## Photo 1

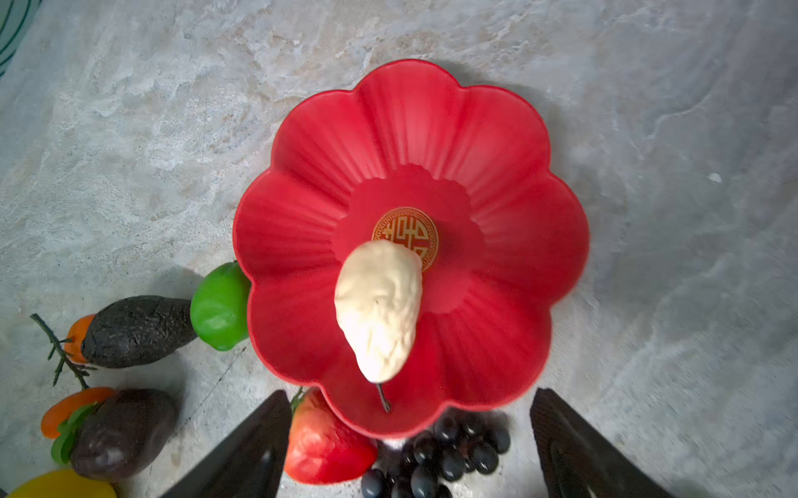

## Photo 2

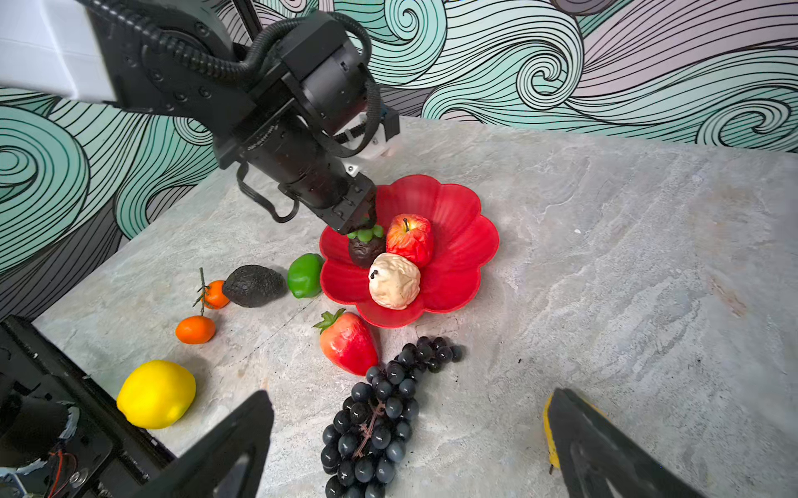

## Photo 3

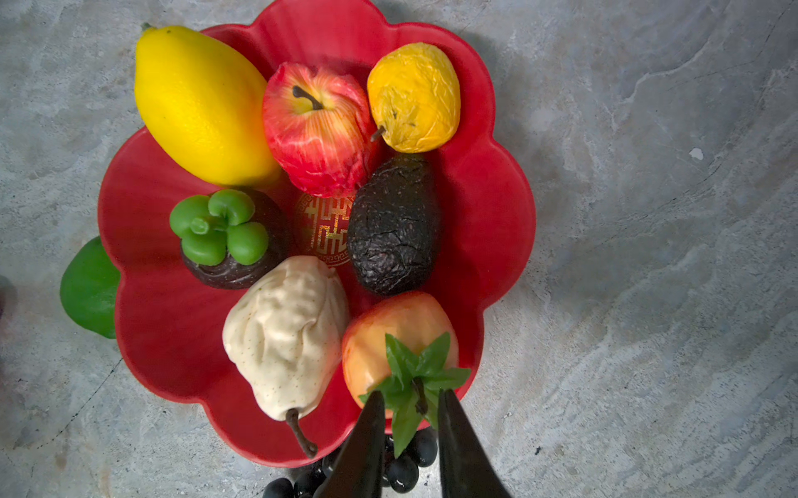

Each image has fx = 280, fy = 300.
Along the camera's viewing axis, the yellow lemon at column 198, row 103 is 14 centimeters out.
